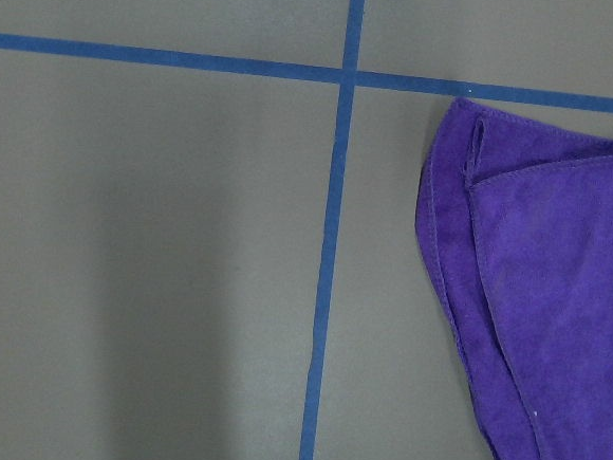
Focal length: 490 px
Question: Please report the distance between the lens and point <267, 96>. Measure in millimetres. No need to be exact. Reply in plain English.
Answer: I'd estimate 331 mm.

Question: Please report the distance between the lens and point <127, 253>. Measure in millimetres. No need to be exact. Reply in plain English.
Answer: I'd estimate 337 mm.

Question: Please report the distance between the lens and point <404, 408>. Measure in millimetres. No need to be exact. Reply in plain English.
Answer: I'd estimate 352 mm.

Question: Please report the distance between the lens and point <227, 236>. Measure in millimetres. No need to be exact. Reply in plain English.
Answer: I'd estimate 338 mm.

